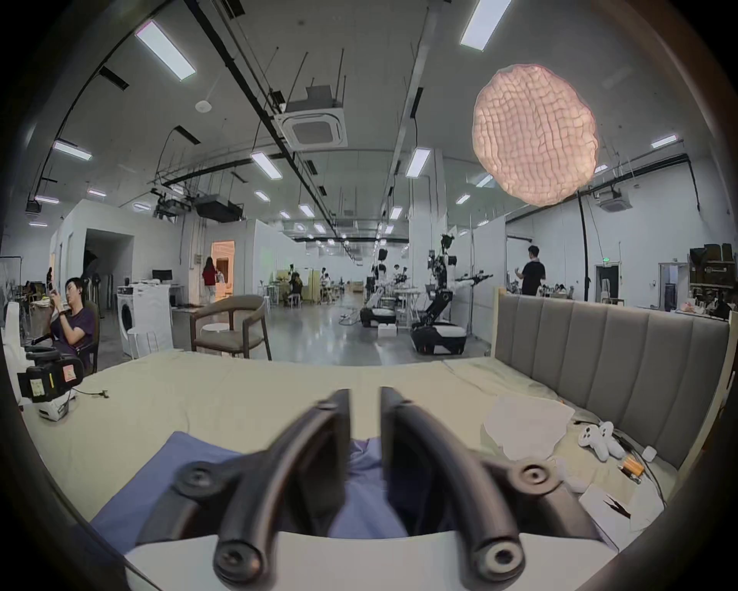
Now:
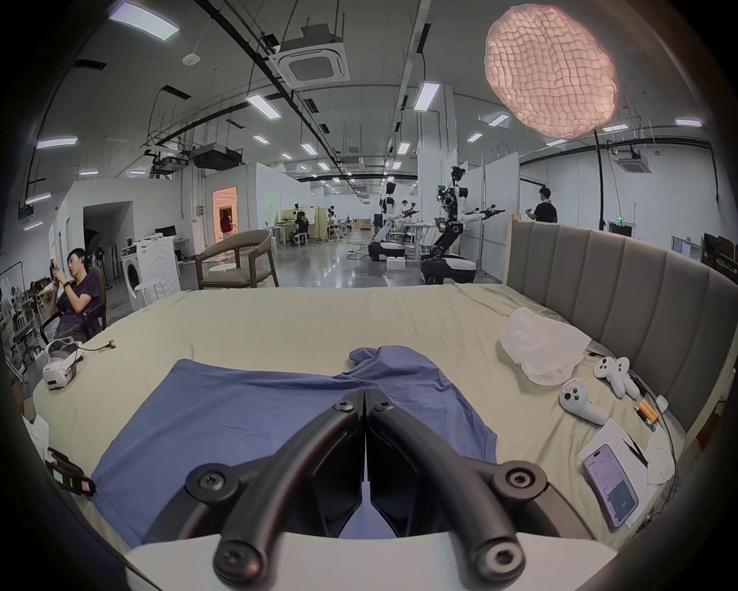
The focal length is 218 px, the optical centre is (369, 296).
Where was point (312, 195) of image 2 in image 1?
[307, 255]
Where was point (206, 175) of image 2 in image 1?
[207, 225]
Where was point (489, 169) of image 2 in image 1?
[477, 233]
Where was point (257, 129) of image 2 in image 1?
[259, 186]
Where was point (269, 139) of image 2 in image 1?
[270, 197]
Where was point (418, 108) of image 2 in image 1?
[410, 174]
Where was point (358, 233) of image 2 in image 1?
[351, 296]
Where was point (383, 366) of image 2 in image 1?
[372, 458]
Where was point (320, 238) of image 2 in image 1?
[313, 300]
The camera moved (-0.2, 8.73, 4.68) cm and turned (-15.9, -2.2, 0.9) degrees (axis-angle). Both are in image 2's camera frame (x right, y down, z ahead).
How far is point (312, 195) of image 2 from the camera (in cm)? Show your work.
Match in image 1: (307, 255)
Lens distortion: too large to triangulate
Estimated depth ≈ 706.4 cm
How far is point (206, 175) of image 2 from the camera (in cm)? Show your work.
Match in image 1: (207, 225)
Lens distortion: too large to triangulate
Estimated depth ≈ 547.6 cm
